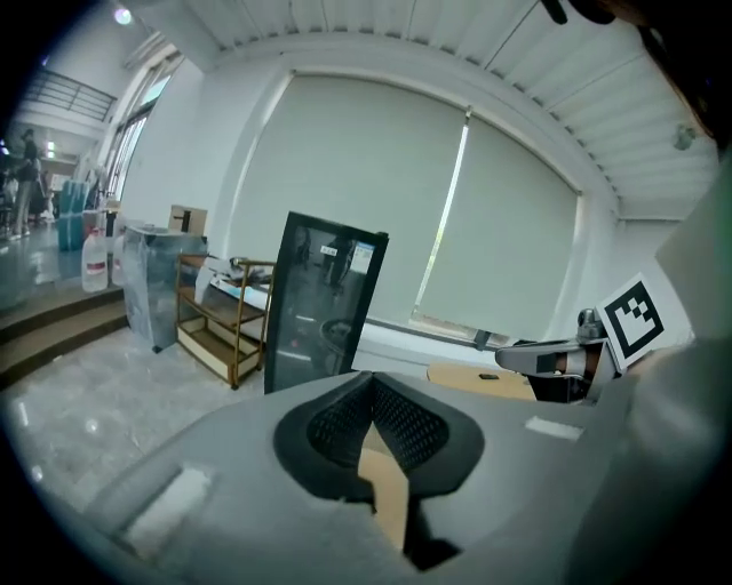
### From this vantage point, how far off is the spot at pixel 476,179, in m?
About 1.183 m

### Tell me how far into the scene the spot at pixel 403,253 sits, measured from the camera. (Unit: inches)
About 51.5 in

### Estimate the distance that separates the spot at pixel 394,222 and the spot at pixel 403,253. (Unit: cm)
About 24.8 cm

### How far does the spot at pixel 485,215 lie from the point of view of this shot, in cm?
About 124.1 cm

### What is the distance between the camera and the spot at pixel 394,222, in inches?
About 49.7 in

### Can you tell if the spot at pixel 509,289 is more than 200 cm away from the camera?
No

